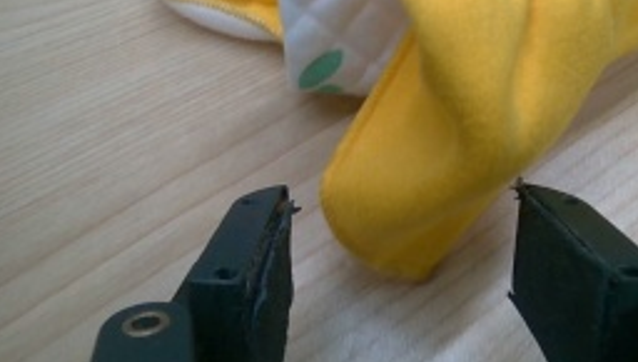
How far is the point at (76, 240) from me, looking through this camera?
Answer: 0.140 metres.
Does the gap between the lens and the point at (203, 143) exceed 0.3 metres? Yes or no?
Answer: No.
Could you check which is nearer to the camera, the point at (135, 143) or the point at (360, 16)?
Answer: The point at (360, 16).
What depth would a depth sensor at the camera report for the point at (310, 21)?
Answer: 0.110 metres.
